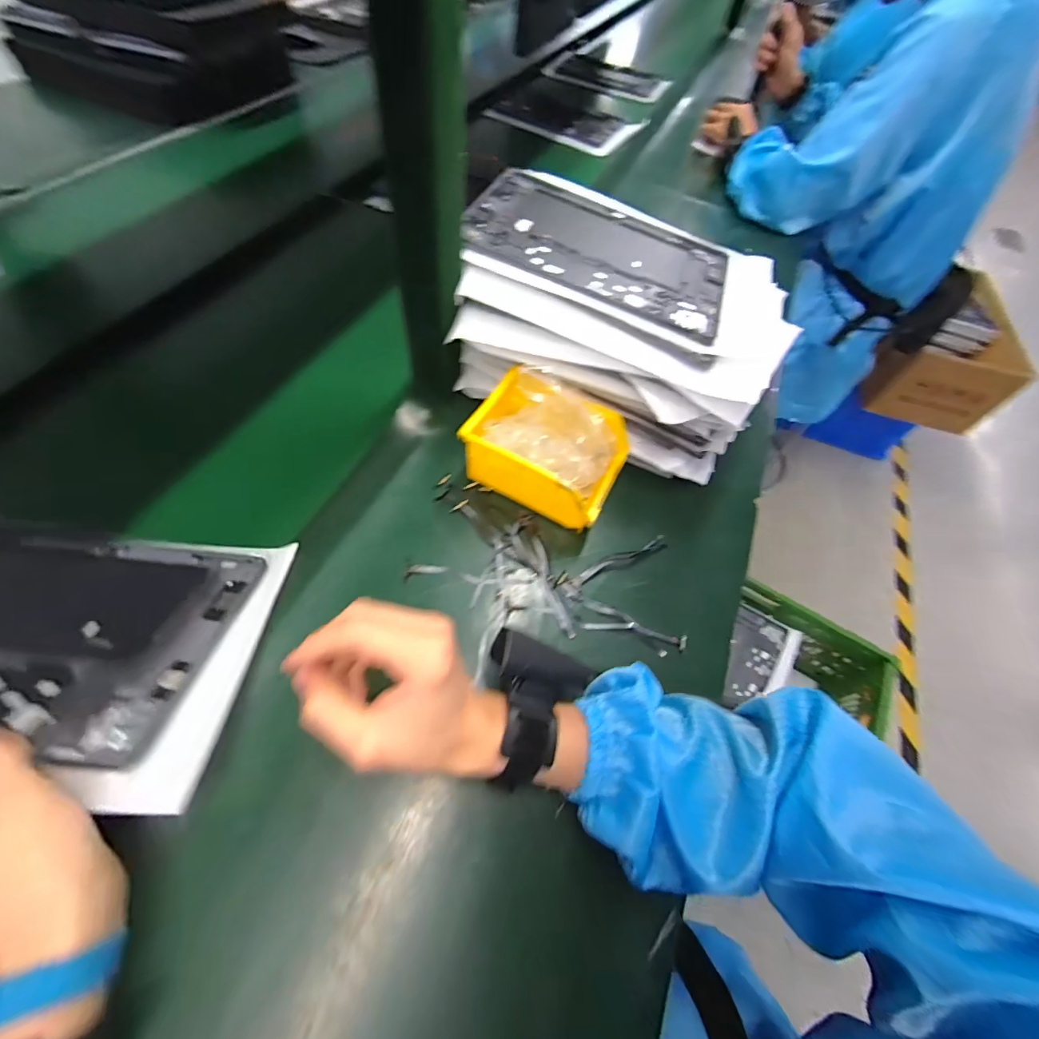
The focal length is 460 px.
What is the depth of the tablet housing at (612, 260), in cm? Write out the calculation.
Opposite edges: (467, 206), (721, 310)
Physical size ≈ 27.0 cm
Size in the image = √((721 − 467)² + (310 − 206)²) = 274 px
Depth = focal length × physical size / size in the image = 460 × 27.0 / 274 = 45.3 cm
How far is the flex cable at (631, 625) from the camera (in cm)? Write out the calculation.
Opposite edges: (581, 604), (687, 640)
Physical size ≈ 9.7 cm
Size in the image = √((687 − 581)² + (640 − 604)²) = 112 px
Depth = focal length × physical size / size in the image = 460 × 9.7 / 112 = 39.8 cm
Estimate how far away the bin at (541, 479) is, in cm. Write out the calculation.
Opposite edges: (473, 412), (615, 482)
Physical size ≈ 15.0 cm
Size in the image = √((615 − 473)² + (482 − 412)²) = 158 px
Depth = focal length × physical size / size in the image = 460 × 15.0 / 158 = 43.7 cm
